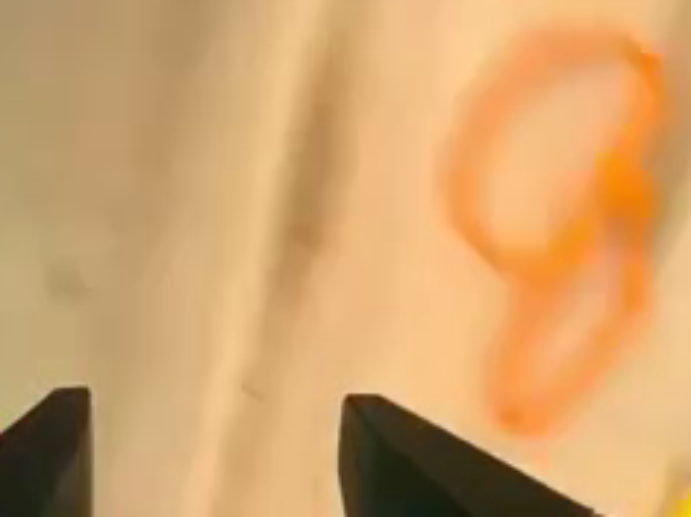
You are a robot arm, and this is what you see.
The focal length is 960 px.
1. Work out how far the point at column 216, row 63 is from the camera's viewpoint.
Roughly 23.1 centimetres.
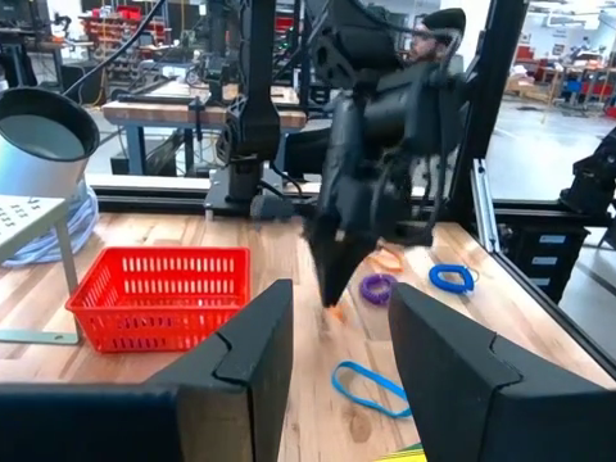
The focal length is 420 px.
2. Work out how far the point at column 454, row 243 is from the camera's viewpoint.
Roughly 63.8 centimetres.
